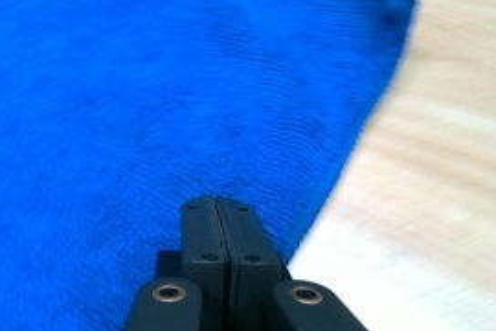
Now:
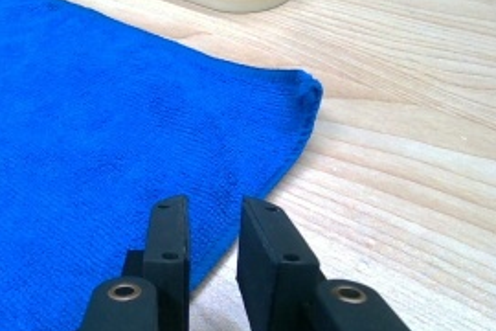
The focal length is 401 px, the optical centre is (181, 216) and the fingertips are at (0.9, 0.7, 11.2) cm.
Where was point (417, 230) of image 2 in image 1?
[459, 216]
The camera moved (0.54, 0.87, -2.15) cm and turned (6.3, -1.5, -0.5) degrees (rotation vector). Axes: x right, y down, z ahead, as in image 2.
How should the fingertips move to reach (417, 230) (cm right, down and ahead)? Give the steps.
In image 1: (459, 216)
Lens distortion: small
Without the rotation = (459, 216) rotated by (-6.3, 1.5, 0.5) degrees = (477, 263)
Disparity in x = 477 - 417 = 60 px
Pixels from centre = 477 - 181 = 296 px
Depth = (focal length · move right - pixels from centre · move ahead) / disparity = (401 · 0.54 - 296 · (-2.15)) / 60 = (216.54 - (-636.4)) / 60 = 852.94 / 60 = 14.2 cm
Right of the camera = (x - centre x) · depth / focal length = (417 - 181) · 14.2 / 401 = 8.4 cm
Down from the camera = (y - centre y) · depth / focal length = (230 - 216) · 14.2 / 401 = 0.5 cm
Offset = (right, down, depth) - fingertips = (8.4, 0.5, 14.2) - (0.9, 0.7, 11.2) = (7.5, -0.2, 3.0) cm
Is that point where the fingertips would close? no
